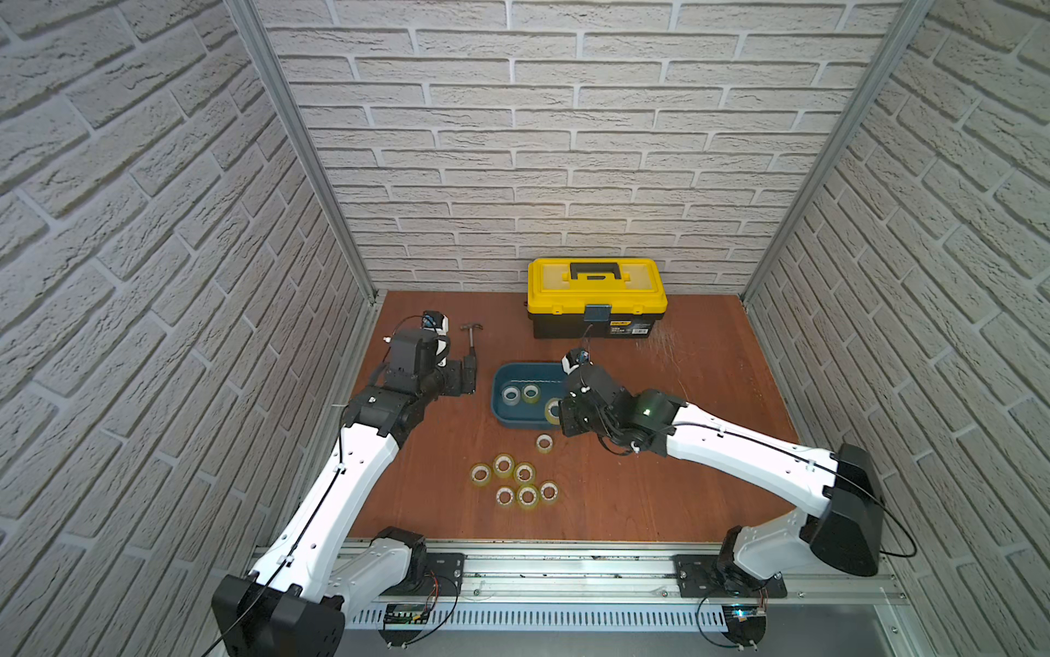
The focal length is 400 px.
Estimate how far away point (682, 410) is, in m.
0.535
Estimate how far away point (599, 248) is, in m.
1.137
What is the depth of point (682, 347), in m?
1.113
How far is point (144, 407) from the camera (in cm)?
54.7
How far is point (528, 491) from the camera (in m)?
0.849
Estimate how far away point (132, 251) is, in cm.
52.5
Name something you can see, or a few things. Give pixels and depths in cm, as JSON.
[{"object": "yellow tape roll seven", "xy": [504, 495], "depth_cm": 84.6}, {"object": "yellow black toolbox", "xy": [567, 297], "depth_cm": 100.7}, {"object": "yellow tape roll three", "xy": [504, 464], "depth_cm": 89.0}, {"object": "grey claw hammer", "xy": [471, 328], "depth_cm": 113.8}, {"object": "yellow tape roll two", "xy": [479, 474], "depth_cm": 87.9}]
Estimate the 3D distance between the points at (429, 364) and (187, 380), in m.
0.388
